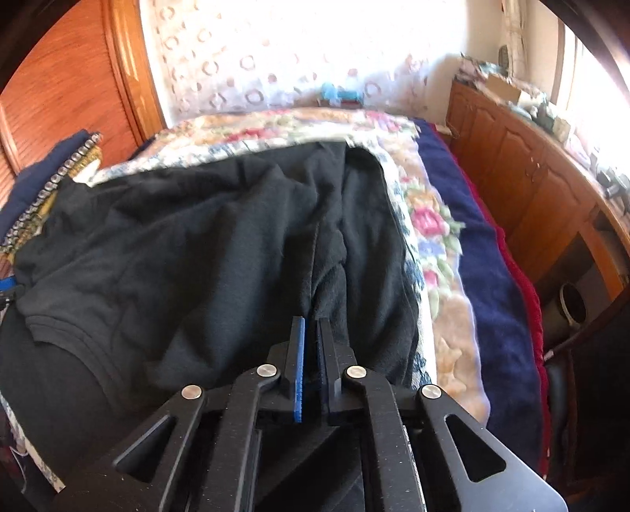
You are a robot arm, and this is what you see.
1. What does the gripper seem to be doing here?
It seems to be handling or folding a piece of black clothing.
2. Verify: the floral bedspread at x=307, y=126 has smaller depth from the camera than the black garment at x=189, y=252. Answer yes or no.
no
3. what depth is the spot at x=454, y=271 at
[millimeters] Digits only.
473
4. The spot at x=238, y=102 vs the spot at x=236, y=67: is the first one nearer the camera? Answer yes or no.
no
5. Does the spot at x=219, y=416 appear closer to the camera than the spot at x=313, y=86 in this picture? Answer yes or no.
yes
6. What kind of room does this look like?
It looks like a bedroom, with a bed in the middle.
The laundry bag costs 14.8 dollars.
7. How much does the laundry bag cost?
14.8 dollars
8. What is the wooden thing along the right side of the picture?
It is a brown wooden cabinet with paneled doors and clutter on top.
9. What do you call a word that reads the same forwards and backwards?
A palindrome
